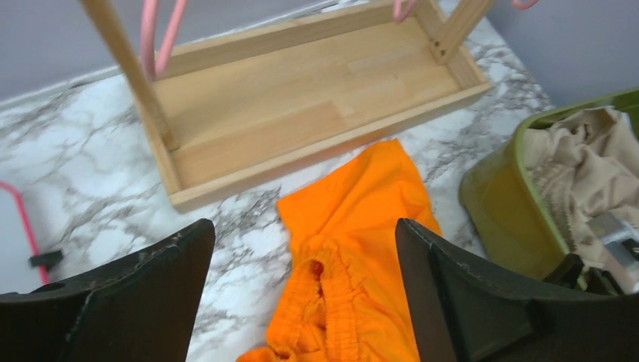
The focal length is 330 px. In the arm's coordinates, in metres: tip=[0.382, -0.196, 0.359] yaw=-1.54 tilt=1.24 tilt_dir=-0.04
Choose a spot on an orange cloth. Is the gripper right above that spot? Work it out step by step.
Orange cloth: pixel (340, 320)
Spot straight below the gripper: (271, 283)
Offset right in the image ~ 0.089 m
Offset up in the image ~ -0.050 m
Image right, in the arm's axes = (cos(yaw), sin(yaw)) = (cos(-1.54), sin(-1.54)) = (0.031, -1.000)
Image up, in the arm's axes = (-sin(yaw), cos(yaw)) = (1.000, 0.031)
Move = offset right * image right + offset up * image up = 0.089 * (0.031, -1.000) + (-0.050) * (1.000, 0.031) = (-0.047, -0.091) m
Goal = tip + move = (0.382, -0.196) + (-0.047, -0.091) = (0.335, -0.287) m
Length of the move = sqrt((-0.047)**2 + (-0.091)**2) = 0.102 m
Lined up (within 0.02 m)? 0.102 >= 0.02, so no
